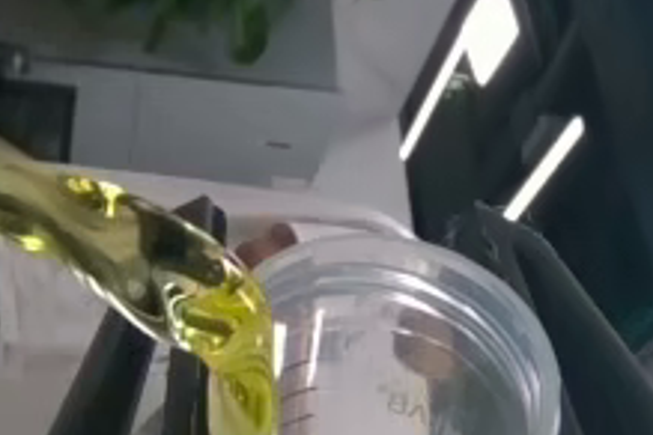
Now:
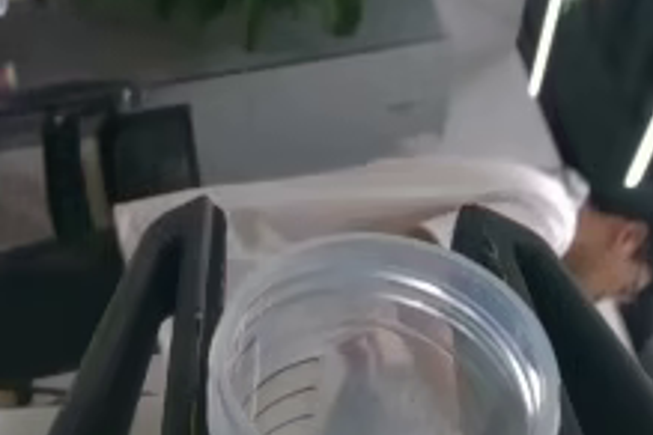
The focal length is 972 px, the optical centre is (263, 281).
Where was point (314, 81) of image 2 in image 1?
[204, 99]
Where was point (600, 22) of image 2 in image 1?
[477, 116]
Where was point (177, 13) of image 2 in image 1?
out of view
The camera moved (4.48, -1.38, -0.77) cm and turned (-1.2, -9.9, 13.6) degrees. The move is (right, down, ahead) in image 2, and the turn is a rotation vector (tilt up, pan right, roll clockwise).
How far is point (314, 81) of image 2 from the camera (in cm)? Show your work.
Same point in image 1: (204, 99)
Lens distortion: small
Without the rotation = (204, 99) rotated by (1.2, 9.9, -13.6) degrees = (327, 77)
Disparity in x = 327 - 314 = 13 px
Pixels from centre = 327 - 263 = 64 px
Depth = (focal length * move right - pixels from centre * move ahead) / disparity = (972 * 4.48 - 64 * (-0.77)) / 13 = (4354.56 - (-49.28)) / 13 = 4403.84 / 13 = 338.8 cm
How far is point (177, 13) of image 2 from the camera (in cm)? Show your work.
Same point in image 1: out of view, so can't triangulate
Depth by eye: about 312.3 cm
